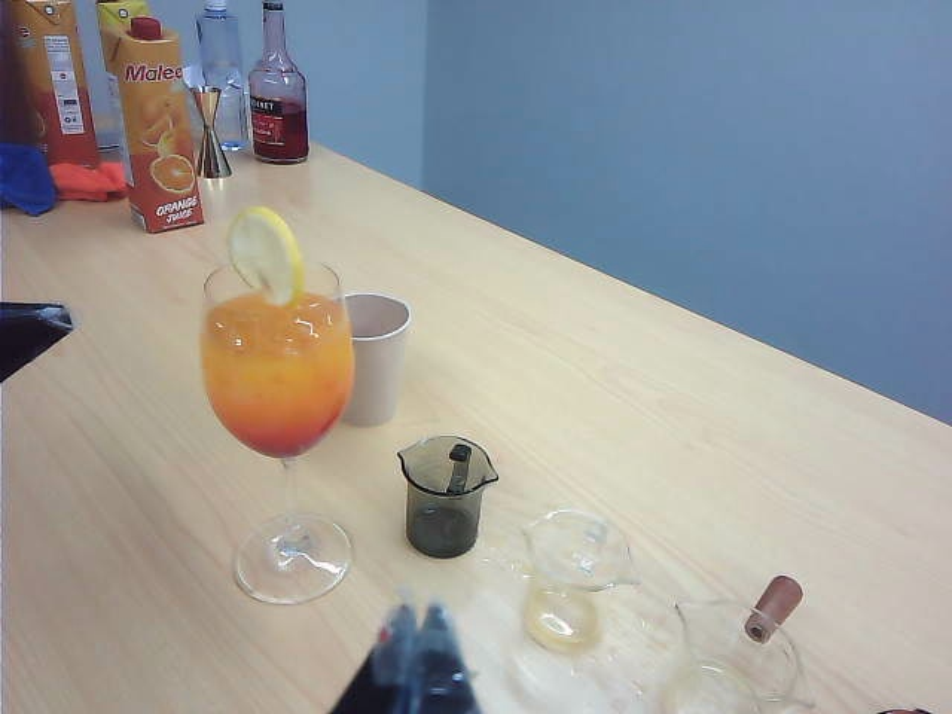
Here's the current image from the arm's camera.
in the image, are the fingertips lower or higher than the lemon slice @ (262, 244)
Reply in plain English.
In the image, the fingertips appear lower than the lemon slice @ (262, 244).
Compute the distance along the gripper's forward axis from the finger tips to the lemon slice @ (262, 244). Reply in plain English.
10.5 in from the fingertips.
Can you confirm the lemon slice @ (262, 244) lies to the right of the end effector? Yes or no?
No.
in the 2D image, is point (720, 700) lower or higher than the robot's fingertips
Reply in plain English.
Point (720, 700) is lower in the 2D image.
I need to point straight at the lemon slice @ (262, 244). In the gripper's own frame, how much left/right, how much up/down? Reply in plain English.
Move 4.4 in left and 2.1 in down.
